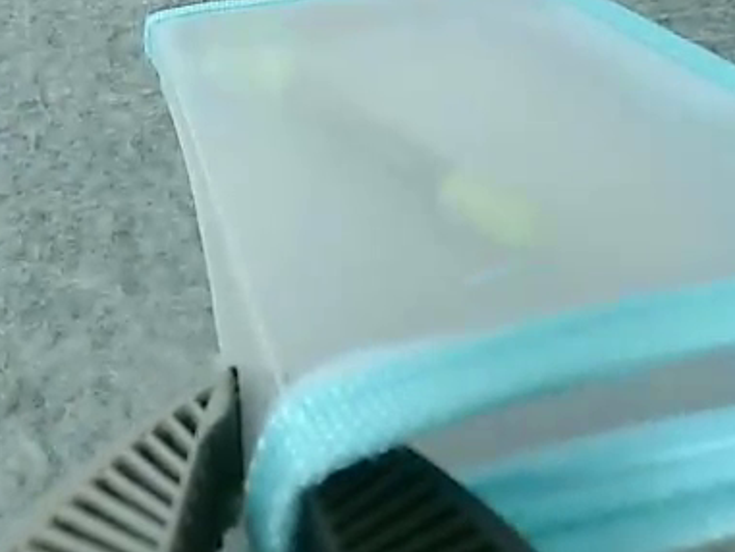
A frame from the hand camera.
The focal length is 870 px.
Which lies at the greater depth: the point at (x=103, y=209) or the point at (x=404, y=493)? The point at (x=103, y=209).
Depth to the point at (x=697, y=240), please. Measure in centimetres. Around 19.5 cm.
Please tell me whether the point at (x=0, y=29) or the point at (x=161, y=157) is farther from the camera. The point at (x=0, y=29).
